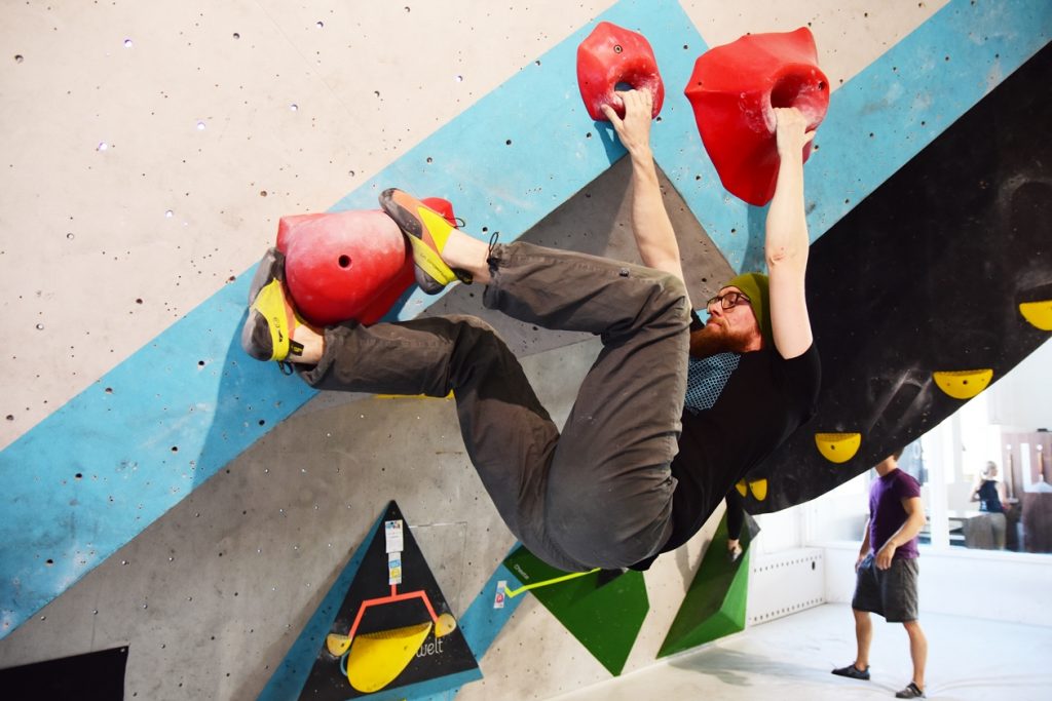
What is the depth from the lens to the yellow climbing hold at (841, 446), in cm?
265.0
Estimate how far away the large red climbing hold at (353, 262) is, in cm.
132.9
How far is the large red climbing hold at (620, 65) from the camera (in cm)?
175.0
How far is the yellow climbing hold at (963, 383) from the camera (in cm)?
247.5
